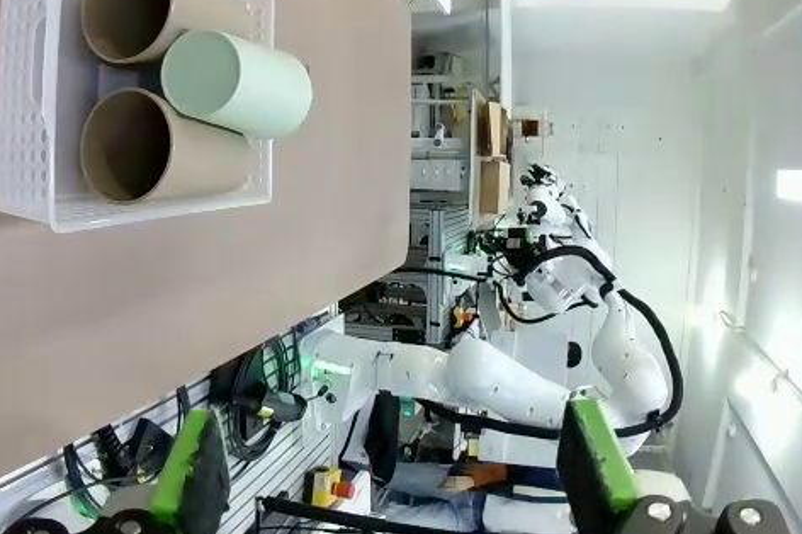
(1) the mint green cup at x=237, y=84 how wide
In centimeters, please. Roughly is fine. Answer in JSON.
Solution: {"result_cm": 7}
(2) Which has the larger depth value, the basket at x=48, y=75 or the mint green cup at x=237, y=84? Answer in JSON.
Solution: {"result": "mint green cup"}
